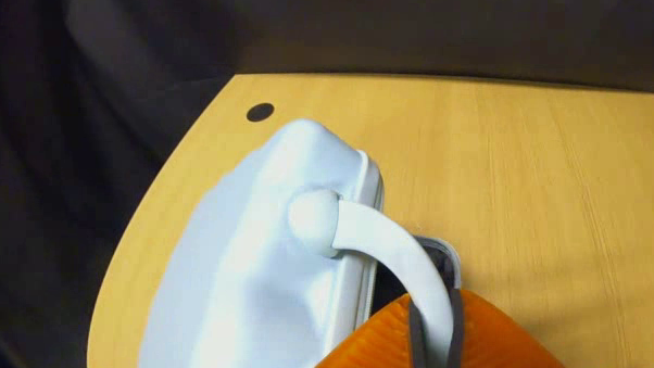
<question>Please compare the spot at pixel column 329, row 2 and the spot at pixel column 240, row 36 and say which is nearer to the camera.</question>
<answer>the spot at pixel column 329, row 2</answer>
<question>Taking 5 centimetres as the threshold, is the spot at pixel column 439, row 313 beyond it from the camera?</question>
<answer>yes</answer>
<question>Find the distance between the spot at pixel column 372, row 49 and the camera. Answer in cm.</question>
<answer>around 60.1 centimetres</answer>
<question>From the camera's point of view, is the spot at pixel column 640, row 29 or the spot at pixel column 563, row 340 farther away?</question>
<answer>the spot at pixel column 640, row 29</answer>
